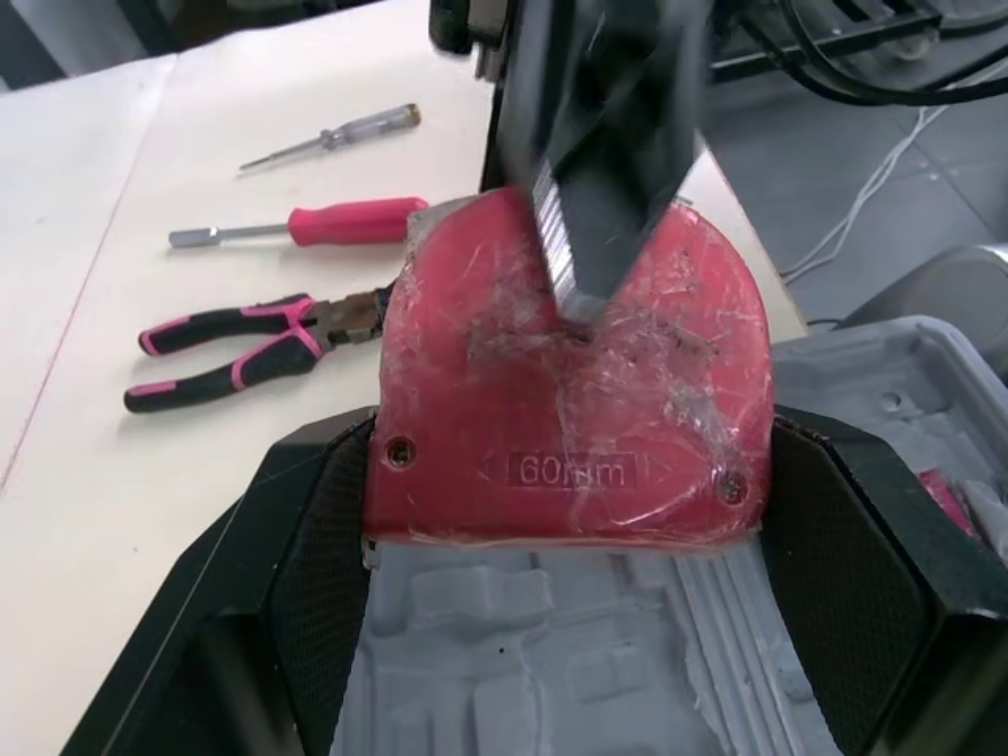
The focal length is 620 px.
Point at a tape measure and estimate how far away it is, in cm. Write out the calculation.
Location: (520, 394)
Edge pixels: (383, 358), (773, 387)
Apparent span = sqrt((773 - 383)^2 + (387 - 358)^2) = 391 px
Real span ≈ 5.6 cm
Distance = focal length * real span / apparent span = 620 * 5.6 / 391 = 8.9 cm
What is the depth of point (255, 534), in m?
0.066
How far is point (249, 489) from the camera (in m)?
0.073
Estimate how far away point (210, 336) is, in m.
0.321
